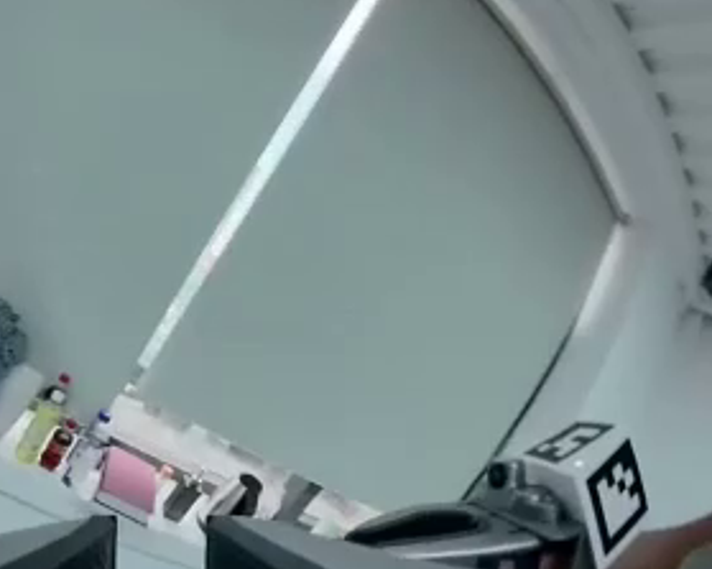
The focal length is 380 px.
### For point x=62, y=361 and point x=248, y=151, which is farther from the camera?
Point x=248, y=151.

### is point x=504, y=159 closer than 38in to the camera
No.

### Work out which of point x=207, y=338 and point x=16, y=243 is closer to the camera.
Point x=16, y=243.

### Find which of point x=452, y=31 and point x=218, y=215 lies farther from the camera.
Point x=452, y=31.

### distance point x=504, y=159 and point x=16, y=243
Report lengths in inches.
69.1in.

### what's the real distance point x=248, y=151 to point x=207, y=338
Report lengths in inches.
21.8in.

